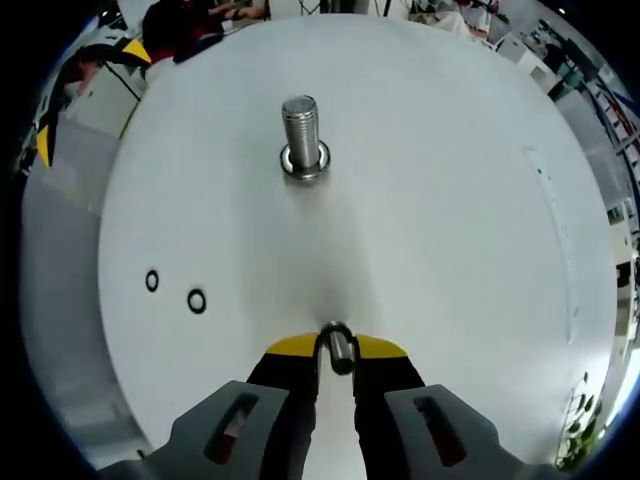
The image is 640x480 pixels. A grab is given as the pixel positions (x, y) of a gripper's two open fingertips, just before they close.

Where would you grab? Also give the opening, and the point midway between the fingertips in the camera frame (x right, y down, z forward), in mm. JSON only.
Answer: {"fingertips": [[270, 144], [334, 135]], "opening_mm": 41, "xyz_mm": [-15, -66, 121]}

